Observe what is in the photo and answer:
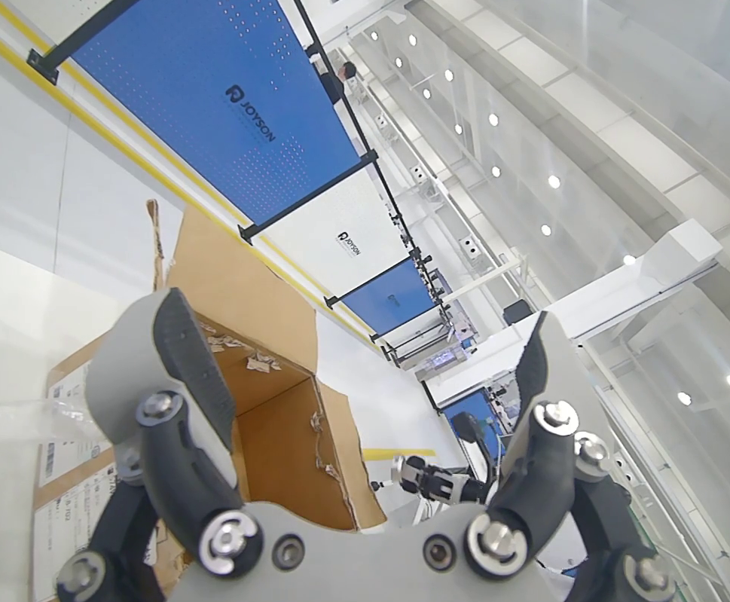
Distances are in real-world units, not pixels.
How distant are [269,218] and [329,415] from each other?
2.350 m

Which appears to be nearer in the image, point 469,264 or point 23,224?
point 23,224

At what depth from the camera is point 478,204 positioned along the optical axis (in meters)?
9.071

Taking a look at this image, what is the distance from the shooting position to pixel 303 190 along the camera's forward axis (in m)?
2.595

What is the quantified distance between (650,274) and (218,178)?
7418 mm

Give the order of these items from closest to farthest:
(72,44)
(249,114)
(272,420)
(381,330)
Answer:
(272,420), (72,44), (249,114), (381,330)

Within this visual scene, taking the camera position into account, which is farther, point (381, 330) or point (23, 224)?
point (381, 330)

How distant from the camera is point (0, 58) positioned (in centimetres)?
129.3

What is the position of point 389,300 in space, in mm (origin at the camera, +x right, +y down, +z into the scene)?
(310, -11, 4398)

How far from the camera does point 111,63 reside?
5.197 ft

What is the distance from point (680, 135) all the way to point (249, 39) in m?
8.191

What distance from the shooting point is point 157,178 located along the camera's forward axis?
1.967 meters

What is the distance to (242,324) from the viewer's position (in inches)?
17.33

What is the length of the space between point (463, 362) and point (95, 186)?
665.3 cm

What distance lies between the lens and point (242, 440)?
1.883 ft

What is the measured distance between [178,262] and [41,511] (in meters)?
0.251

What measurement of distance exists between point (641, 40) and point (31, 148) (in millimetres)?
9130

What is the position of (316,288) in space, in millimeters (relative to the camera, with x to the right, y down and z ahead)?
(-494, -125, 3686)

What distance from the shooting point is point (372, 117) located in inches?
363.98

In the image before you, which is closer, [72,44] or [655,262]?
[72,44]

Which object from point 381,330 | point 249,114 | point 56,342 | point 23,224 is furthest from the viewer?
point 381,330

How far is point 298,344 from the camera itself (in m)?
0.558

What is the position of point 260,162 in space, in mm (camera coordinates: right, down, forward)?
(-671, -892, 2287)
